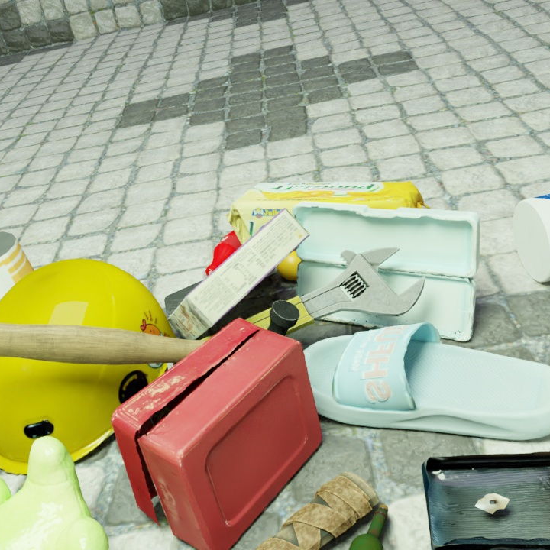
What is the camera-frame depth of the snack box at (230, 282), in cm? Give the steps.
Opposite edges: (175, 333), (297, 221)
True size across the view ≈ 17.9 cm
Apparent size = √((297 - 175)² + (333 - 221)²) = 166 px
Focal length ≈ 700 px
Depth = focal length · true size / apparent size = 700 · 17.9 / 166 = 75.5 cm
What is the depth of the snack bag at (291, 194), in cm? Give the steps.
Opposite edges: (227, 220), (412, 183)
True size across the view ≈ 23.9 cm
Apparent size = √((412 - 227)² + (220 - 183)²) = 189 px
Depth = focal length · true size / apparent size = 700 · 23.9 / 189 = 88.5 cm
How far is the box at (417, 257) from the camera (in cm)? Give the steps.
Opposite edges: (297, 272), (476, 272)
True size across the view ≈ 18.9 cm
Apparent size = 476 - 297 = 179 px
Depth = focal length · true size / apparent size = 700 · 18.9 / 179 = 73.9 cm
